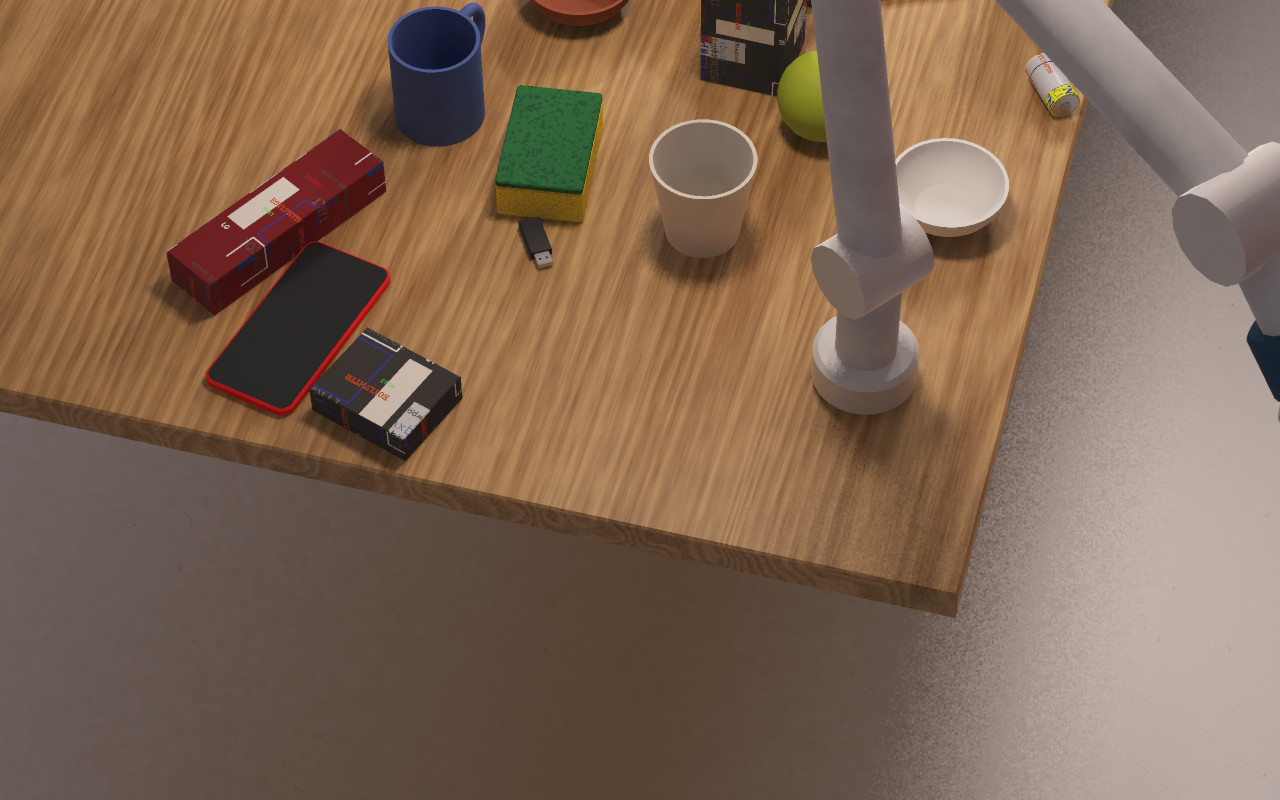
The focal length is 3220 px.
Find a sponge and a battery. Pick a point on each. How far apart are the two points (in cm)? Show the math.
Sponge: at (549, 153), depth ≈ 253.6 cm
Battery: at (1052, 86), depth ≈ 259.8 cm
Gap across the image ≈ 40.8 cm
Depth gap = 259.8 - 253.6 = 6.2 cm
Distance = sqrt(gap across the image^2 + depth gap^2) = sqrt(40.8^2 + 6.2^2) = 41.3 cm
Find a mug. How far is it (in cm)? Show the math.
Position in the image: (438, 74)
Opposite edges: (391, 80), (481, 72)
Span in the image = sqrt((481 - 391)^2 + (80 - 72)^2) = 90 px
Actual span ≈ 7.1 cm
Distance = focal length * actual span / span in the image = 3220 * 7.1 / 90 = 254.0 cm
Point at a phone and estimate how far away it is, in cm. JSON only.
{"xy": [298, 328], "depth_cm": 246.7}
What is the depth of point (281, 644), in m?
3.041
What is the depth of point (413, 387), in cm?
240.6
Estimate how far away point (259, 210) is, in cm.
250.5
